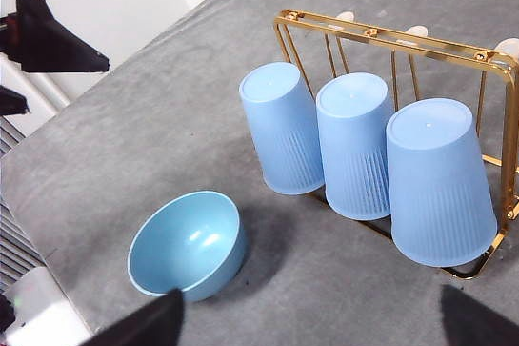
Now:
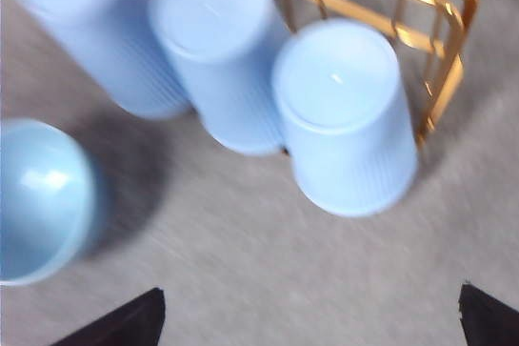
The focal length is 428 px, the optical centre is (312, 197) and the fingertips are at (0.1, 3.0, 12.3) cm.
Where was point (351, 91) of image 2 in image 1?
[438, 130]
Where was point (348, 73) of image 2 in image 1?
[437, 120]
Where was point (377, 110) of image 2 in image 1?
[456, 137]
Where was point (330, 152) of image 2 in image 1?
[422, 172]
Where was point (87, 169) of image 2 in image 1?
[237, 228]
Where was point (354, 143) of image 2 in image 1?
[440, 163]
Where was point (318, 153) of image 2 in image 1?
[412, 175]
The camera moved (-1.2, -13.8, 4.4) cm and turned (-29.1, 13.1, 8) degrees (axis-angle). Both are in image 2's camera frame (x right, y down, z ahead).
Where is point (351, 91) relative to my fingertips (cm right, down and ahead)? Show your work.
In image 1: (438, 130)
Lens distortion: small
Corrected for the turn = (438, 130) rotated by (29.1, -13.1, -8) degrees = (323, -143)
Shift in y = -143 − 91 = -234 px
Pixels from centre = -143 − 197 = -340 px
Depth = (focal length × move down − pixels from centre × move ahead) / shift = (428 × (-13.8) − (-340) × 4.4) / (-234) = (-5906.4 − (-1496)) / (-234) = -4410.4 / (-234) = 18.8 cm
Right of the camera = (x − centre x) × depth / focal length = (351 − 312) × 18.8 / 428 = 1.7 cm
Down from the camera = (y − centre y) × depth / focal length = (91 − 197) × 18.8 / 428 = -4.7 cm
Offset = (right, down, depth) − fingertips = (1.7, -4.7, 18.8) − (0.1, 3.0, 12.3) = (1.6, -7.7, 6.5) cm
Between the fingers? no
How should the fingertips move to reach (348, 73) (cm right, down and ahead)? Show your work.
In image 1: (437, 120)
Lens distortion: small
Corrected for the turn = (437, 120) rotated by (29.1, -13.1, -8) degrees = (321, -159)
Shift in y = -159 − 73 = -232 px
Pixels from centre = -159 − 197 = -356 px
Depth = (focal length × move down − pixels from centre × move ahead) / shift = (428 × (-13.8) − (-356) × 4.4) / (-232) = (-5906.4 − (-1566.4)) / (-232) = -4340 / (-232) = 18.7 cm
Right of the camera = (x − centre x) × depth / focal length = (348 − 312) × 18.7 / 428 = 1.6 cm
Down from the camera = (y − centre y) × depth / focal length = (73 − 197) × 18.7 / 428 = -5.4 cm
Offset = (right, down, depth) − fingertips = (1.6, -5.4, 18.7) − (0.1, 3.0, 12.3) = (1.5, -8.4, 6.4) cm
Between the fingers? no
